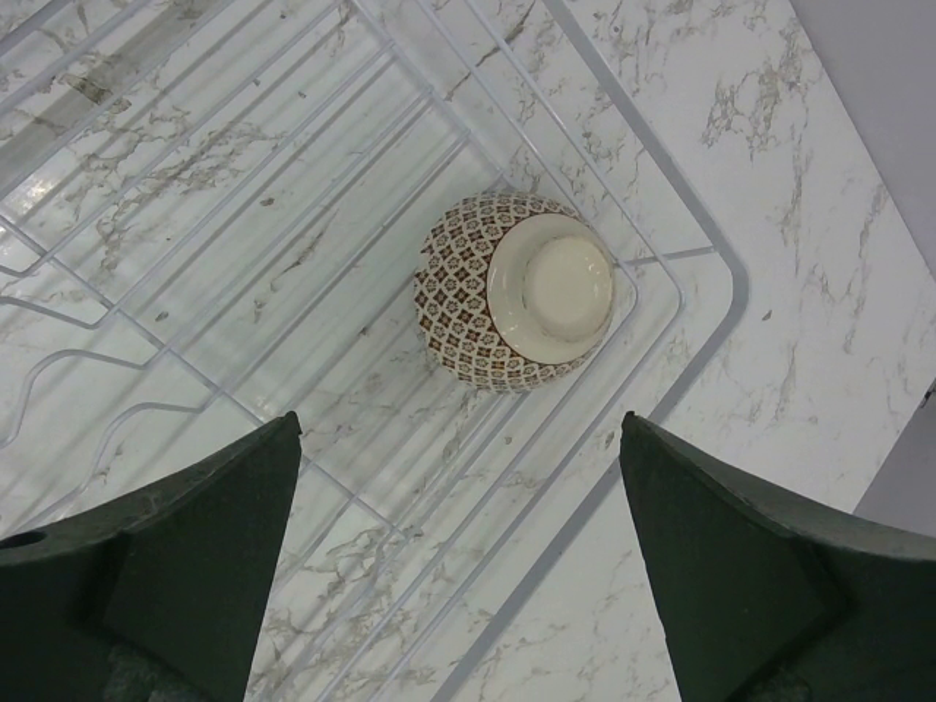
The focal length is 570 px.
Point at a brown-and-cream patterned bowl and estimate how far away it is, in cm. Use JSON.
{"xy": [515, 277], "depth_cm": 26.5}
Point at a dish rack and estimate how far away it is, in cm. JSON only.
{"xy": [228, 176], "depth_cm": 28.8}
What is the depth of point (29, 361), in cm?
26.2
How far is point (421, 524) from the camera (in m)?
0.35
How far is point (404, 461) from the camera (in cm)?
34.2
